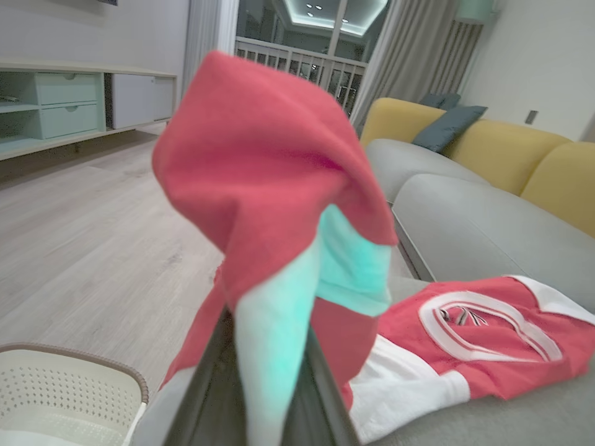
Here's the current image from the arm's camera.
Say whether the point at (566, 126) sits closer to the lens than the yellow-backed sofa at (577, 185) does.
No

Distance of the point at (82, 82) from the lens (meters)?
1.473 m

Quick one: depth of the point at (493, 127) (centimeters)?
221.0 cm

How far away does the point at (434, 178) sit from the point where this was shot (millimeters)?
1596 mm

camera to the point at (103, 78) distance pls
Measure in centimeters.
163.2 cm

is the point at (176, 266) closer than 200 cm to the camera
Yes

